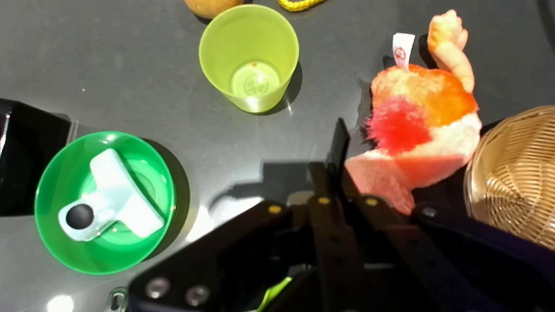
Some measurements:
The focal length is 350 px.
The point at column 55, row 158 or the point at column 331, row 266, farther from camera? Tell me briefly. the point at column 55, row 158
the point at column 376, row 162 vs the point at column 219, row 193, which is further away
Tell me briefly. That's the point at column 219, row 193.
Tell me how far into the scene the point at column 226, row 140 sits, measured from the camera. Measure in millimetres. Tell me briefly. About 347 millimeters from the camera.
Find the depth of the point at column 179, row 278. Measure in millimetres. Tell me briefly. 87 millimeters, roughly.
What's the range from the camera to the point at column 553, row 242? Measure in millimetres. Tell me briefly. The depth is 320 millimeters.
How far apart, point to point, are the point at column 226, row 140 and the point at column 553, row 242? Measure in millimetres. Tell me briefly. Straight line: 309 millimeters.
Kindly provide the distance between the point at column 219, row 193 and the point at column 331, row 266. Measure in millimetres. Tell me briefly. approx 263 millimeters
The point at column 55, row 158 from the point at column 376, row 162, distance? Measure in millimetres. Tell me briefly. My estimate is 271 millimeters.
